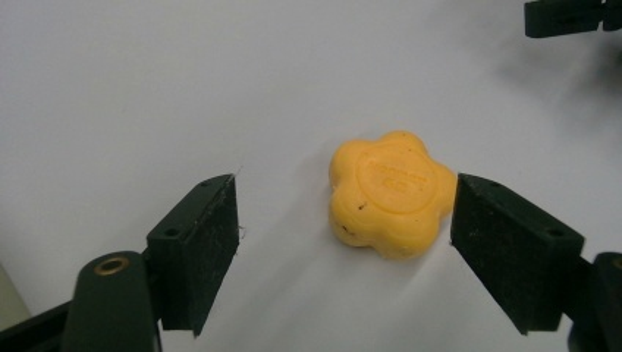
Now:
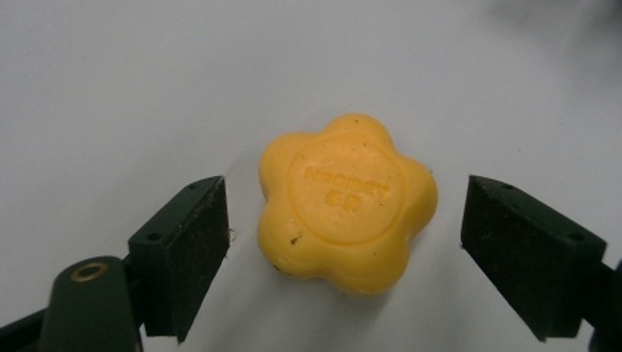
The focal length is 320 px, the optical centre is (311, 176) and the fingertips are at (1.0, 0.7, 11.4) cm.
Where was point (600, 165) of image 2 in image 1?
[583, 188]
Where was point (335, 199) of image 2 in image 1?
[389, 183]
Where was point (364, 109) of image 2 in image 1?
[406, 128]
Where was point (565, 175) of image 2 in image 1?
[555, 194]
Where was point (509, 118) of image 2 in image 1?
[513, 148]
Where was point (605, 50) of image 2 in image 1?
[588, 107]
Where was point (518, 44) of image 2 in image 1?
[521, 96]
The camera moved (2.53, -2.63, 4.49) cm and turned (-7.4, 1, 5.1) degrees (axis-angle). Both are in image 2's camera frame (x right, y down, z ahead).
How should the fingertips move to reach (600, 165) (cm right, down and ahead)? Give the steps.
Match in image 1: (583, 188)
Lens distortion: small
Corrected for the turn = (583, 188) rotated by (7.4, -1, -5.1) degrees = (574, 123)
Parallax in y = 123 - 165 = -42 px
Pixels from centre = 123 - 176 = -53 px
Depth = (focal length × move down - pixels from centre × move ahead) / parallax = (320 × (-2.63) - (-53) × 4.49) / (-42) = (-841.6 - (-237.97)) / (-42) = -603.63 / (-42) = 14.4 cm
Right of the camera ≈ 13.2 cm
Down from the camera ≈ -0.5 cm
Offset = (right, down, depth) - fingertips = (13.2, -0.5, 14.4) - (1.0, 0.7, 11.4) = (12.2, -1.2, 3.0) cm
If I closed now, would that point be between the fingertips? no
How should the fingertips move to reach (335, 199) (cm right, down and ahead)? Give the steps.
Match in image 1: (389, 183)
Lens distortion: small
Corrected for the turn = (389, 183) rotated by (7.4, -1, -5.1) degrees = (382, 135)
Parallax in y = 135 - 199 = -64 px
Pixels from centre = 135 - 176 = -41 px
Depth = (focal length × move down - pixels from centre × move ahead) / parallax = (320 × (-2.63) - (-41) × 4.49) / (-64) = (-841.6 - (-184.09)) / (-64) = -657.51 / (-64) = 10.3 cm
Right of the camera = (x - centre x) × depth / focal length = (335 - 311) × 10.3 / 320 = 0.8 cm
Down from the camera = (y - centre y) × depth / focal length = (199 - 176) × 10.3 / 320 = 0.7 cm
Offset = (right, down, depth) - fingertips = (0.8, 0.7, 10.3) - (1.0, 0.7, 11.4) = (-0.2, 0.0, -1.1) cm
If I closed now, would that point be between the fingertips? yes
